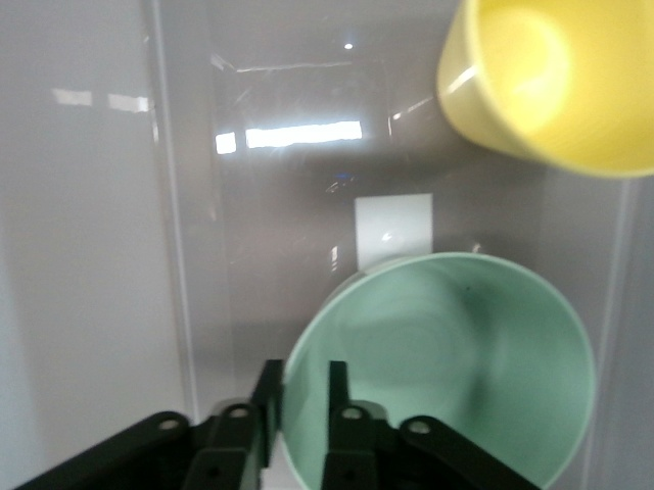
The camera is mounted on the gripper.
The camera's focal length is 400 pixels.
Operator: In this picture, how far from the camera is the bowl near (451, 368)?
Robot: The camera is 19.3 centimetres from the bowl near (451, 368).
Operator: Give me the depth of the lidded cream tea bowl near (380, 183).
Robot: I don't see any lidded cream tea bowl in this image.
